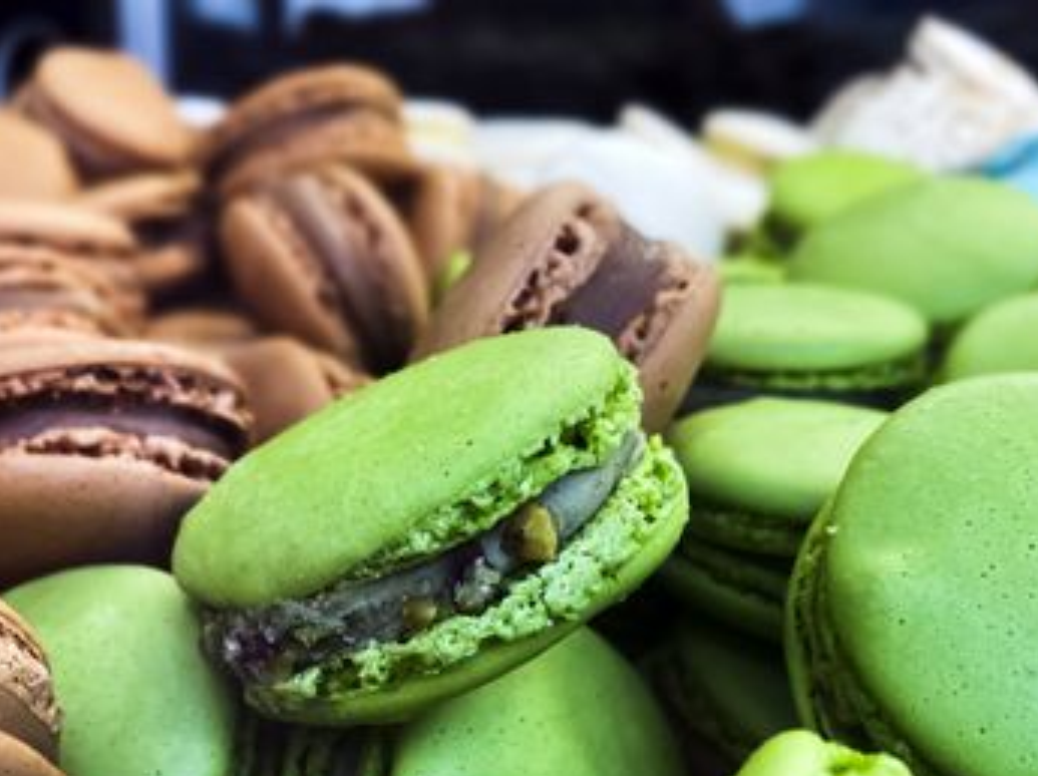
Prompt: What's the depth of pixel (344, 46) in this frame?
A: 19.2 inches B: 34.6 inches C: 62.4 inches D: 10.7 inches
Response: A: 19.2 inches

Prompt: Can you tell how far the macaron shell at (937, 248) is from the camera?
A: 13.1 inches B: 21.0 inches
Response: A: 13.1 inches

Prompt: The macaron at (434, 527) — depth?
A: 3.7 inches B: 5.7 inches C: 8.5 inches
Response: C: 8.5 inches

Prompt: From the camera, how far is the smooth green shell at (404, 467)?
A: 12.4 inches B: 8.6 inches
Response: B: 8.6 inches

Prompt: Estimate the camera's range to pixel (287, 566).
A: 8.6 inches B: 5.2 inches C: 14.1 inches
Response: A: 8.6 inches

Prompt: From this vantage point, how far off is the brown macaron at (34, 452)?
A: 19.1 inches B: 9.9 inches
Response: B: 9.9 inches

